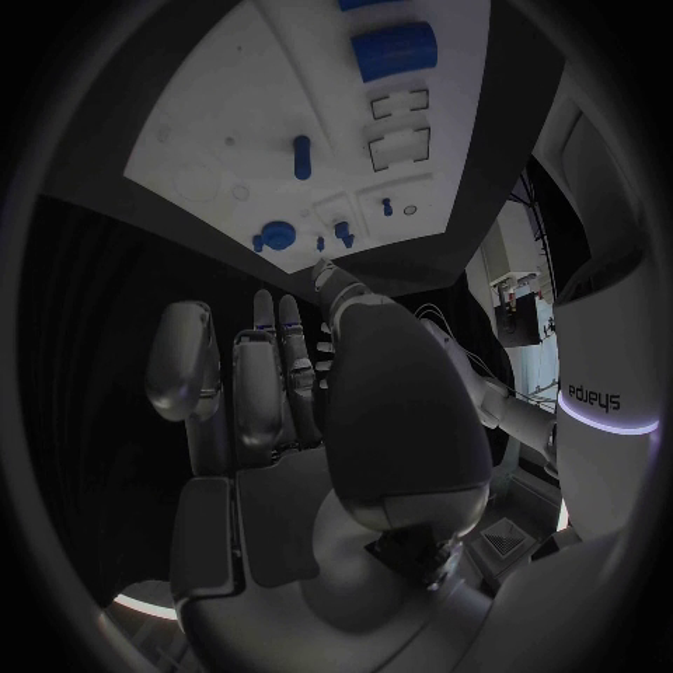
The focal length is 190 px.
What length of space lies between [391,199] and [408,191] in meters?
0.03

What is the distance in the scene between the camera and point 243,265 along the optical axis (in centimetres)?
39.5

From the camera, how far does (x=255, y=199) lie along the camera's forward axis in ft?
0.73

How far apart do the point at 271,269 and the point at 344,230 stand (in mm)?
228

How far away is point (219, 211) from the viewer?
227 mm

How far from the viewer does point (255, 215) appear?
0.26 metres

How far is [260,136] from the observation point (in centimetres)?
13.6

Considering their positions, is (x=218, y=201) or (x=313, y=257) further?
(x=313, y=257)

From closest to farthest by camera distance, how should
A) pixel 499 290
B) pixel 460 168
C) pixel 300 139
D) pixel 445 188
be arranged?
pixel 300 139 < pixel 460 168 < pixel 445 188 < pixel 499 290

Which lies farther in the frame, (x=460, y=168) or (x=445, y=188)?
(x=445, y=188)

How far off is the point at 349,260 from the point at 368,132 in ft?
0.97

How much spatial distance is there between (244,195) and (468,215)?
1.297ft

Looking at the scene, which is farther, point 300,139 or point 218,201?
point 218,201

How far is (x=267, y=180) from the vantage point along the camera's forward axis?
0.19 metres

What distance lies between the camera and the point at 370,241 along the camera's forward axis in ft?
1.20

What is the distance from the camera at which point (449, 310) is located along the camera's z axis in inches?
47.97

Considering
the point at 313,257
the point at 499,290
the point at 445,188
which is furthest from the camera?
the point at 499,290

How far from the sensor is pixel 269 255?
0.38m

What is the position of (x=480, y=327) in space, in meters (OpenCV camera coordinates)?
(1.188, -0.055, 1.232)

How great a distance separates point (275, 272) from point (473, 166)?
448 millimetres

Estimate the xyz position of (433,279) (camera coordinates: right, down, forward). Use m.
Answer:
(0.377, -0.166, 0.624)

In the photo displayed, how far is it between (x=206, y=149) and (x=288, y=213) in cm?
14.7

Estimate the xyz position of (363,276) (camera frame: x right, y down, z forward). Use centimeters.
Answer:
(9.7, -14.3, 55.4)
